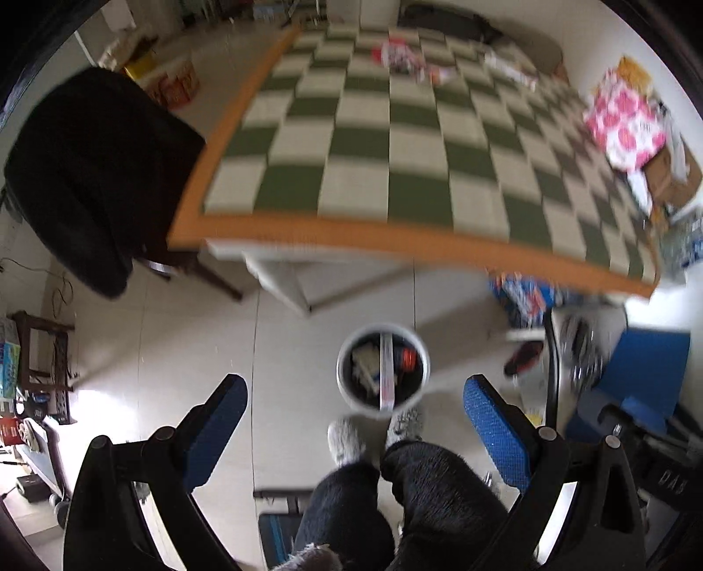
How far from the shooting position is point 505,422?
0.251 feet

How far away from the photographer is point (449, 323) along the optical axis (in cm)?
99.3

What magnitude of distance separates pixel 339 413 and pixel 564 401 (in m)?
0.733

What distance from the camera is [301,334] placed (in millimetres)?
963

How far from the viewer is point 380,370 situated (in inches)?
28.97

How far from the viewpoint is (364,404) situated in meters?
0.679

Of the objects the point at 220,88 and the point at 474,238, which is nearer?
the point at 474,238

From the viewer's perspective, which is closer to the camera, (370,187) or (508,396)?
(370,187)

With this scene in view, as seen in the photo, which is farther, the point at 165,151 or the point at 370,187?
the point at 165,151

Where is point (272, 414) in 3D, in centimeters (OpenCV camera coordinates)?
(-29.4, 42.3, 88.6)

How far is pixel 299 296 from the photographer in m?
0.712

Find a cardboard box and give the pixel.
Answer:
(667, 179)

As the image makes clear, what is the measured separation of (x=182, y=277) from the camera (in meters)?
0.997

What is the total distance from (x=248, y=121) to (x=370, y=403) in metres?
0.702

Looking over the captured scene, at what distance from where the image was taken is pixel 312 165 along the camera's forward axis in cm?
29.0

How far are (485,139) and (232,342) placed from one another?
994 mm

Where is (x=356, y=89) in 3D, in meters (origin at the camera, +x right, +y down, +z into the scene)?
(0.006, -0.335, 0.338)

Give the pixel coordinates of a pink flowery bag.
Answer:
(626, 121)

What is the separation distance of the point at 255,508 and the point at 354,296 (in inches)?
37.67

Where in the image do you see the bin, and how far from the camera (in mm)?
(383,370), 694 mm
